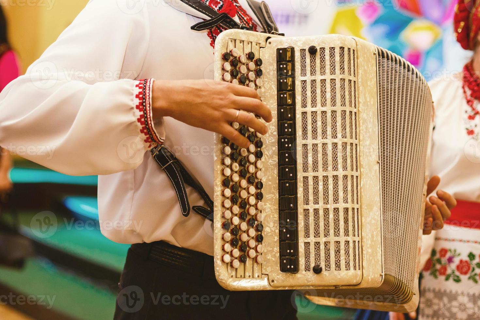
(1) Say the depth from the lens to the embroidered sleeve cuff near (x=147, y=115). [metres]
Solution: about 1.020 metres
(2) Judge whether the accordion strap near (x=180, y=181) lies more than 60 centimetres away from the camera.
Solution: yes
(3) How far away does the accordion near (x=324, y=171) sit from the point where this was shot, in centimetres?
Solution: about 112.2 centimetres
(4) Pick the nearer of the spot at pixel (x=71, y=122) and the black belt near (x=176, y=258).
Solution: the spot at pixel (x=71, y=122)
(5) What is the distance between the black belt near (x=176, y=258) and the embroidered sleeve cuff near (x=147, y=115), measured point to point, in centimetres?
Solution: about 30.8 centimetres
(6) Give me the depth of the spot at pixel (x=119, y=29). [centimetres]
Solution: about 113.2 centimetres
